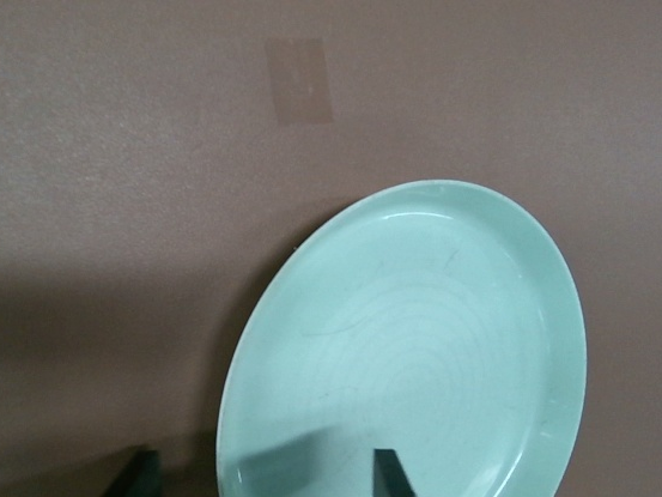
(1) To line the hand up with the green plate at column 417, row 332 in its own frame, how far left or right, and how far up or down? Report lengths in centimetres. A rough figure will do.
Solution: 6 cm to the right and 4 cm up
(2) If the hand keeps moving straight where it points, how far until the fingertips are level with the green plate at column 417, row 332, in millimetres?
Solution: 35 mm
